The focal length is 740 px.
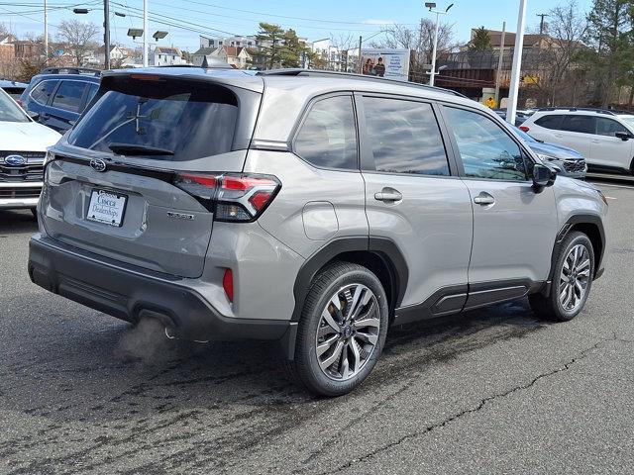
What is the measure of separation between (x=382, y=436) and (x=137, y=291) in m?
1.44

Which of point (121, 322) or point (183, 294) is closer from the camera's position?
point (183, 294)

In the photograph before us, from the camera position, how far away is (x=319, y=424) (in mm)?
3848

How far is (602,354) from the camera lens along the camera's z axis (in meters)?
5.25

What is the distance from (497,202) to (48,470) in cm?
324

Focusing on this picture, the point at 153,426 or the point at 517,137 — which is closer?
the point at 153,426

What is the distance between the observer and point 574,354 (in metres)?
5.23

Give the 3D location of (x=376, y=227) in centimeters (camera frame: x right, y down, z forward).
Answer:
(34, -6, 416)

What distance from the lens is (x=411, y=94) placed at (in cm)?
465

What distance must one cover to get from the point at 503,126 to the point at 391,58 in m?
57.4

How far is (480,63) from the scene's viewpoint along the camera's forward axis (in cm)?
7612

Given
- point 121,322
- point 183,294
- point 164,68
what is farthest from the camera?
point 121,322

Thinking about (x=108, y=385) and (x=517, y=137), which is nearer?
(x=108, y=385)

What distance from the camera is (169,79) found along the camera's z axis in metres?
4.02

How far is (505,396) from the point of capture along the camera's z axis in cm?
437

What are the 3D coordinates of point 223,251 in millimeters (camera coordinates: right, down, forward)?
(-453, 70, 3584)

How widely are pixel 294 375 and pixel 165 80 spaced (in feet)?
5.77

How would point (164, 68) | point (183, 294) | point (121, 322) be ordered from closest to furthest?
point (183, 294), point (164, 68), point (121, 322)

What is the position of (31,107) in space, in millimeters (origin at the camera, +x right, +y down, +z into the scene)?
(-5239, -2388, 13578)

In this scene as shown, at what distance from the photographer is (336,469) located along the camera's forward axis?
336cm

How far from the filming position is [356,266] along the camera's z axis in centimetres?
414

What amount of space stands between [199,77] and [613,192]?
604 inches

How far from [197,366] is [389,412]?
1.26 metres
